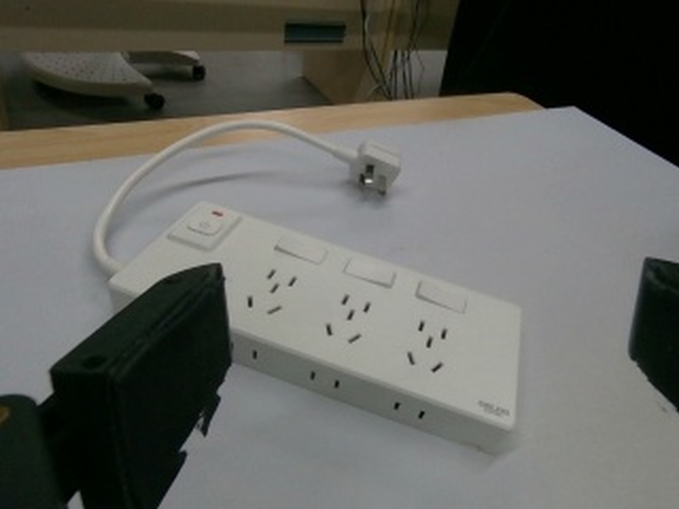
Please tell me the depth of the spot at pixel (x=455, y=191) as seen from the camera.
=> The spot at pixel (x=455, y=191) lies at roughly 40.2 centimeters from the camera.
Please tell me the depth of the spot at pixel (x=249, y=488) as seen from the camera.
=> The spot at pixel (x=249, y=488) lies at roughly 19.8 centimeters from the camera.
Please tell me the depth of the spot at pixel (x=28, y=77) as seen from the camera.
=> The spot at pixel (x=28, y=77) lies at roughly 181.5 centimeters from the camera.
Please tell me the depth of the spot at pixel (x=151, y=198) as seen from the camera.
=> The spot at pixel (x=151, y=198) lies at roughly 34.0 centimeters from the camera.
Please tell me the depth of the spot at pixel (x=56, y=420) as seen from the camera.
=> The spot at pixel (x=56, y=420) lies at roughly 6.5 centimeters from the camera.
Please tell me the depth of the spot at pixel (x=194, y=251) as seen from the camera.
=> The spot at pixel (x=194, y=251) lies at roughly 26.8 centimeters from the camera.
